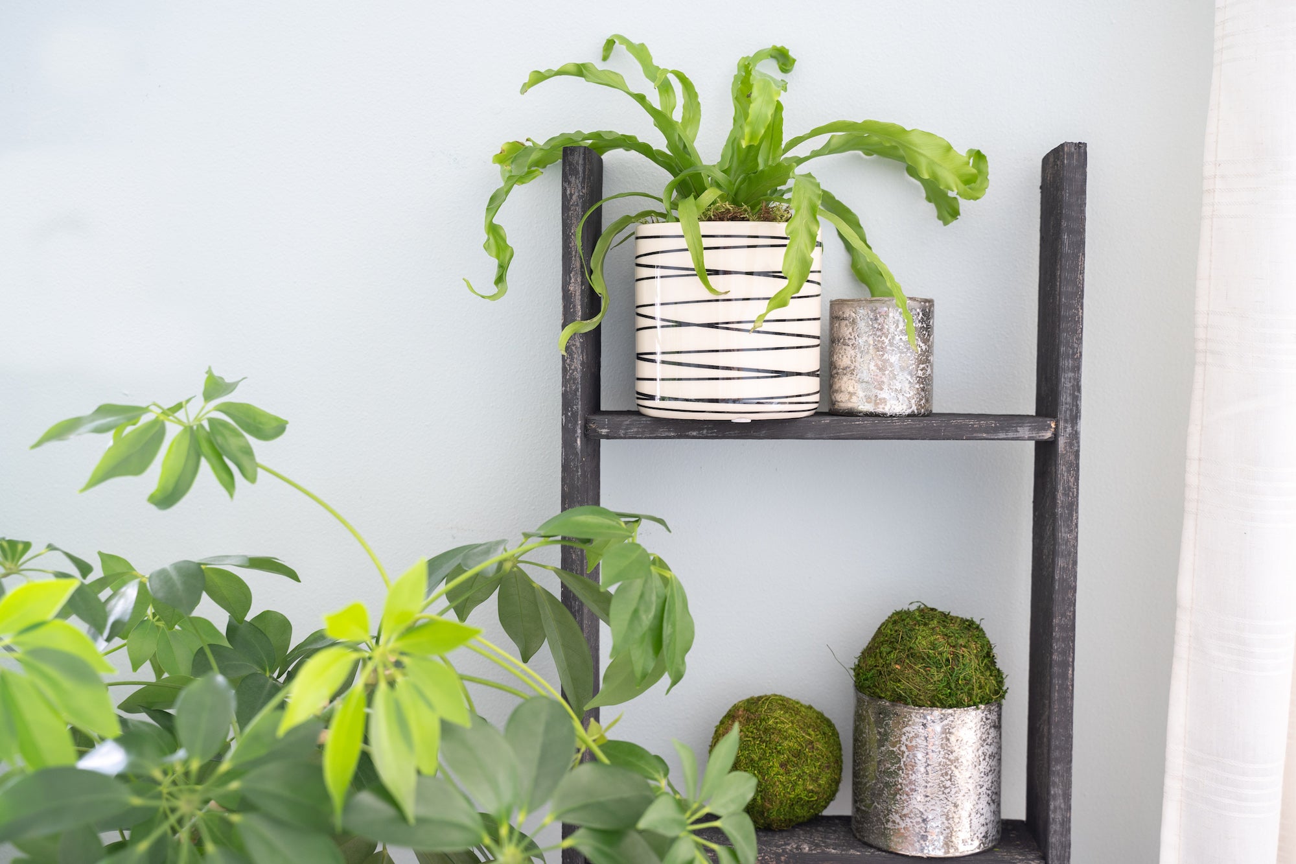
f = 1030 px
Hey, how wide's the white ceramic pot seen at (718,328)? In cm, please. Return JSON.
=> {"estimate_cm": 15.1}
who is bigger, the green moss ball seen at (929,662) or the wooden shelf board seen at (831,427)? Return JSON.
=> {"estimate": "wooden shelf board"}
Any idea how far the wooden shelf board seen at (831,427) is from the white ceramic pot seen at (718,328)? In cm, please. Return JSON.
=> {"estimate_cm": 11.5}
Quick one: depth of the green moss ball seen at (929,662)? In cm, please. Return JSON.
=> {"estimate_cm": 78.6}
